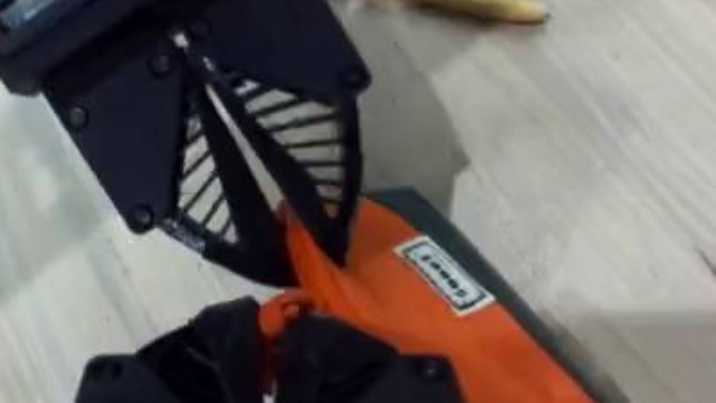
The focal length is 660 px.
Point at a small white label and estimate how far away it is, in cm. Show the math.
Pixel: (421, 252)
Edges: (412, 242), (478, 308)
Apparent size = √((478 - 412)² + (308 - 242)²) = 93 px
Real size ≈ 3.5 cm
Depth = focal length × real size / apparent size = 660 × 3.5 / 93 = 24.8 cm
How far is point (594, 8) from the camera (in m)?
0.273
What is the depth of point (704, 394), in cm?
24.9
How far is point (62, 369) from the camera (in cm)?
38.4
